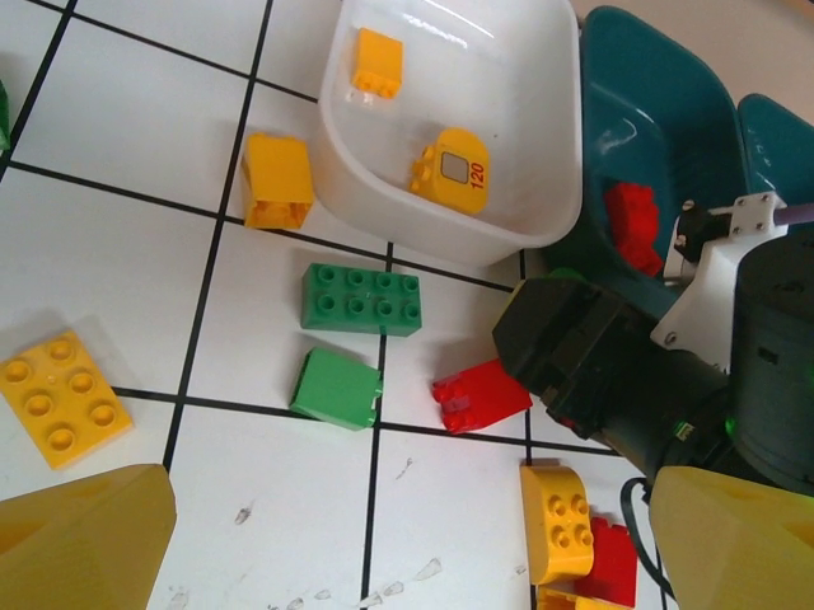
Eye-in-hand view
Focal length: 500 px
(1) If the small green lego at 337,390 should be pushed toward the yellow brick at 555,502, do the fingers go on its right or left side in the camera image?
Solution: left
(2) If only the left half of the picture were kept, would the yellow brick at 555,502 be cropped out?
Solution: yes
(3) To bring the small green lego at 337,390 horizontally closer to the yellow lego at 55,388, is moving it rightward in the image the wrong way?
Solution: yes
